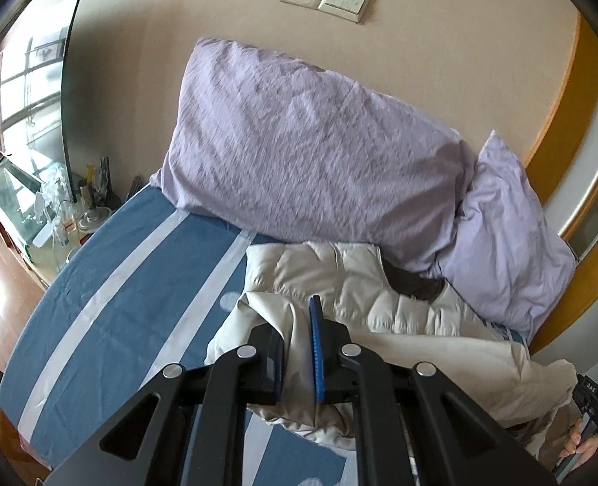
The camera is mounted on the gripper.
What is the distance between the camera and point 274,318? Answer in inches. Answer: 3.7
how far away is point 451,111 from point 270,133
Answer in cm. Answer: 38.5
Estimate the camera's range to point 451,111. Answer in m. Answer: 0.384
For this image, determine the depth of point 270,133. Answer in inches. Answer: 14.0
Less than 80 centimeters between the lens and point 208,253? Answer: yes
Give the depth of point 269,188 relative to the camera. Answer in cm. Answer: 39.0
